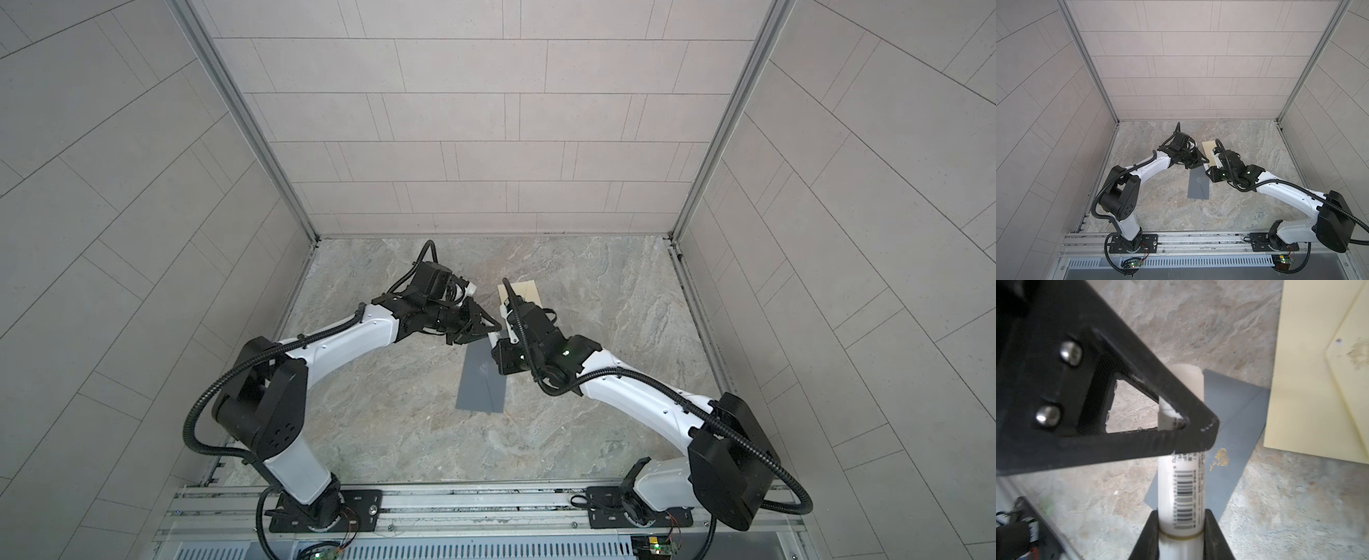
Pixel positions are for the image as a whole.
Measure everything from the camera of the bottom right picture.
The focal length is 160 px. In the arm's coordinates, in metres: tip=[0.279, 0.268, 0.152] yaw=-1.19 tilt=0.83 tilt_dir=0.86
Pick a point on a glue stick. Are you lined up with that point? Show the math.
Glue stick: pixel (1180, 489)
Where the gripper would land if lowered vertically: (1175, 520)
Offset right in the picture ~ 0.014 m
Offset up in the picture ~ 0.018 m
Picture right, in the arm's axes = (cos(yaw), sin(yaw)) = (cos(-1.19), sin(-1.19)) = (0.372, -0.928)
Picture up, in the arm's axes = (-sin(yaw), cos(yaw)) = (0.928, 0.372)
Move = offset right * picture right + offset up * picture up = 0.014 * (0.372, -0.928) + 0.018 * (0.928, 0.372) = (0.022, -0.006) m
New position = tip + move = (0.279, 0.268) + (0.022, -0.006) = (0.301, 0.262) m
Length of the move = sqrt(0.022**2 + (-0.006)**2) = 0.023 m
Lined up (within 0.02 m)? 0.023 >= 0.02, so no
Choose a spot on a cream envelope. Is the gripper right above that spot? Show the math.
Cream envelope: pixel (1315, 385)
Where the gripper would land if lowered vertically: (1175, 520)
Offset right in the picture ~ 0.119 m
Offset up in the picture ~ 0.116 m
Picture right, in the arm's axes = (cos(yaw), sin(yaw)) = (cos(-1.19), sin(-1.19)) = (0.372, -0.928)
Picture up, in the arm's axes = (-sin(yaw), cos(yaw)) = (0.928, 0.372)
Move = offset right * picture right + offset up * picture up = 0.119 * (0.372, -0.928) + 0.116 * (0.928, 0.372) = (0.152, -0.067) m
New position = tip + move = (0.279, 0.268) + (0.152, -0.067) = (0.431, 0.201) m
Length of the move = sqrt(0.152**2 + (-0.067)**2) = 0.166 m
Lined up (within 0.02 m)? 0.166 >= 0.02, so no
